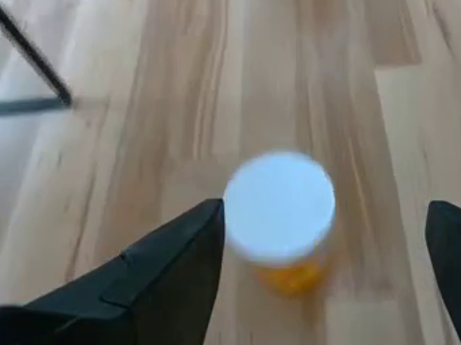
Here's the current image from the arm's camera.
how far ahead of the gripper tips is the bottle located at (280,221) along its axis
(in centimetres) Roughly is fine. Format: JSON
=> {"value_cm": 5}
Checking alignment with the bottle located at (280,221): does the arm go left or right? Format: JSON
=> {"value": "left"}
